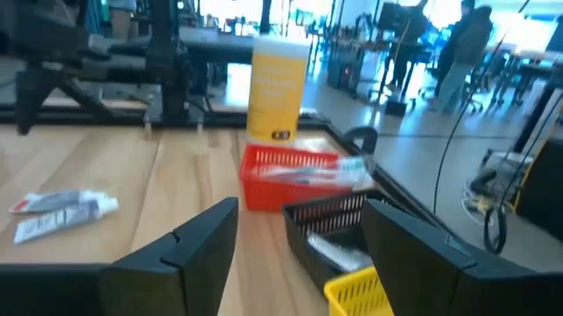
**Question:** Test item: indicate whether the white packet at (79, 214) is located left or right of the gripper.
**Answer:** Left

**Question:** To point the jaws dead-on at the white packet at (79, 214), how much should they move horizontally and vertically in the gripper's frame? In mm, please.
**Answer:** 243 millimeters left and 120 millimeters down

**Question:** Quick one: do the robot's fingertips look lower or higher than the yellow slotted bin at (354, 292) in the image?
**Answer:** Higher

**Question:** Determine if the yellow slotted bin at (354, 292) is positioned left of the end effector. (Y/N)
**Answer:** N

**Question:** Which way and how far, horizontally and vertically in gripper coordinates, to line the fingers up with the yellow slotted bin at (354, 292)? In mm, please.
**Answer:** 56 millimeters right and 142 millimeters down

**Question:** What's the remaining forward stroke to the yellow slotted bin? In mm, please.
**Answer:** 98 millimeters

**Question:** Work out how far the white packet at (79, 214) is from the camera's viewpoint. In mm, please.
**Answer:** 330 millimeters

